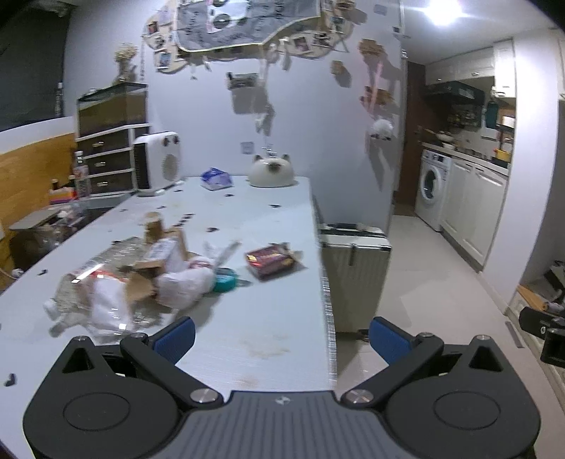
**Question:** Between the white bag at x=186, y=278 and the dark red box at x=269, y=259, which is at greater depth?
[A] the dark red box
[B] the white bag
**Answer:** A

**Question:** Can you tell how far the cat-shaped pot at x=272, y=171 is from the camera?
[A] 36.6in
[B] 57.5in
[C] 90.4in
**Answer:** A

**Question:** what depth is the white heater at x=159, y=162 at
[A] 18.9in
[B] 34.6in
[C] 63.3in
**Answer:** B

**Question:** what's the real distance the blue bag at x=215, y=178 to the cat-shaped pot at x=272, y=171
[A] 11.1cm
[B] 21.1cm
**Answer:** B

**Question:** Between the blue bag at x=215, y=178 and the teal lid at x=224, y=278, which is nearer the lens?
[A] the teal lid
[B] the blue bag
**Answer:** A

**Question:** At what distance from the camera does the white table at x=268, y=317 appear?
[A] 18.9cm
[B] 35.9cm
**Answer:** B

